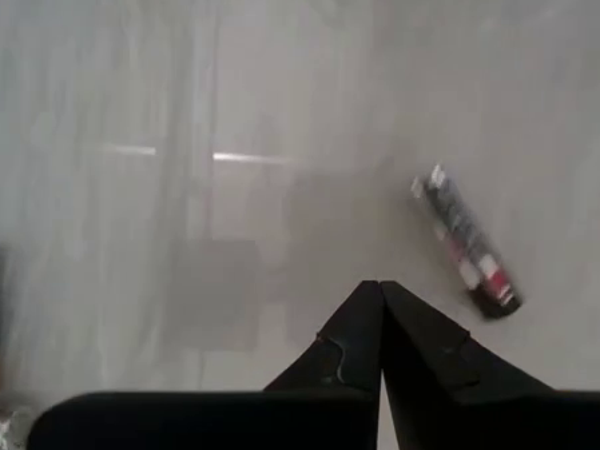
<question>Estimate, in the real 3D scene, the distance from the spot at pixel (282, 305) to the spot at pixel (401, 172). Answer in centimeters. Roughly is fine.</question>
<answer>around 6 centimetres</answer>
<question>Estimate the distance from the camera to the spot at pixel (282, 305). Answer in centimeters. Roughly is fine.</question>
<answer>around 14 centimetres</answer>
<question>Which of these two is further from the camera: the spot at pixel (401, 172), the spot at pixel (404, 407)?</question>
<answer>the spot at pixel (401, 172)</answer>
